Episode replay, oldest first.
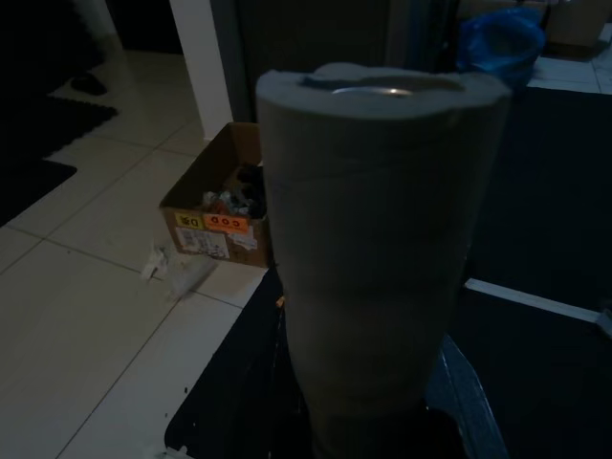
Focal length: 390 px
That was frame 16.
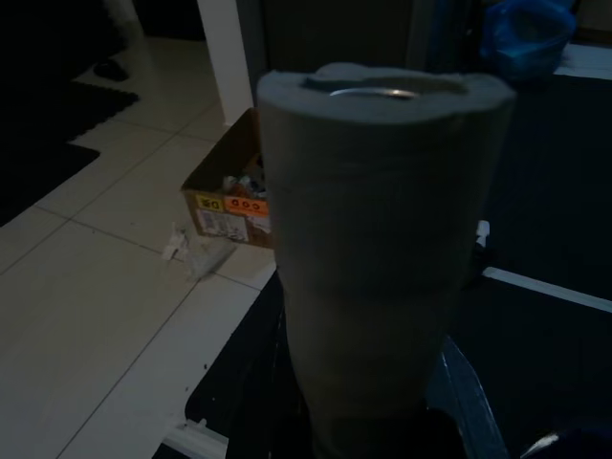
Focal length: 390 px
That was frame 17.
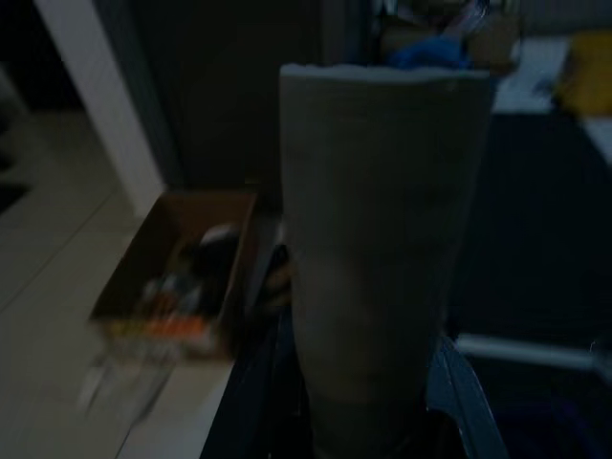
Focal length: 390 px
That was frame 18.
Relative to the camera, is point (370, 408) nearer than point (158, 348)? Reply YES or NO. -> YES.
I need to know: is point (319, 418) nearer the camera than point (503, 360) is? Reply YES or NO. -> YES.
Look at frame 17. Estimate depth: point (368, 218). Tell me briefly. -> Approximately 6.4 cm.
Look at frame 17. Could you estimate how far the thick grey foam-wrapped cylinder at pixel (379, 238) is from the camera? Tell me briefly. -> I'd estimate 6.5 cm.
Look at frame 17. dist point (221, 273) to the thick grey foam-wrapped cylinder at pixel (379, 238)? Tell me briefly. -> ~107.0 cm
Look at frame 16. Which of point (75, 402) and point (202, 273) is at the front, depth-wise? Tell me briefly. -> Point (75, 402).
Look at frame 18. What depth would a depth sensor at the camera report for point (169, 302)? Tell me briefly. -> Close to 101.2 cm.
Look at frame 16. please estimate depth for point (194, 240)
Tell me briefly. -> 112.1 cm from the camera.
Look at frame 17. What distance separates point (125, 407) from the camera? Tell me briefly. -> Point (125, 407) sits about 85.4 cm away.
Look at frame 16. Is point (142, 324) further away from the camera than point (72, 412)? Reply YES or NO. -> YES.
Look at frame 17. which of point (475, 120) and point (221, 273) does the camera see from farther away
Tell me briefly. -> I'd go with point (221, 273).
